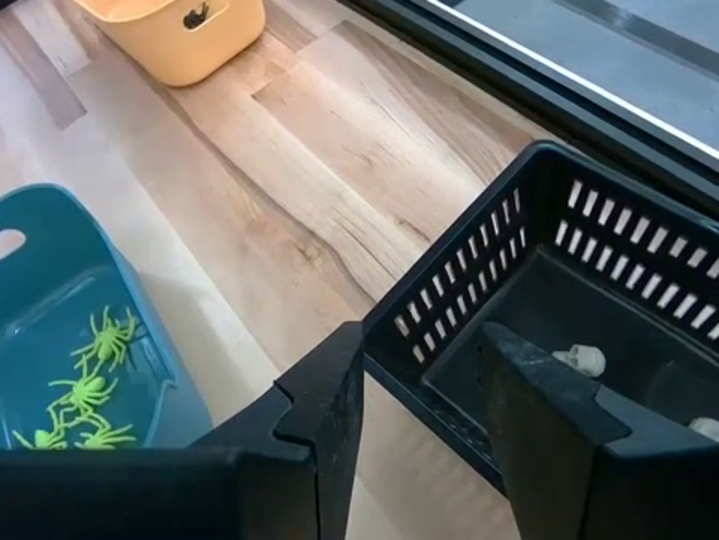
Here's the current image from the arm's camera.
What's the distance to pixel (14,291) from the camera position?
10.0 in.

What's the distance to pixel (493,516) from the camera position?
6.9 in.

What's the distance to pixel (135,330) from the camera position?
9.5 in.

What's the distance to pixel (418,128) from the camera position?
10.7 in.

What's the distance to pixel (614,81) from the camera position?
48.0 in.

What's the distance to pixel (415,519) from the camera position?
7.1 in.

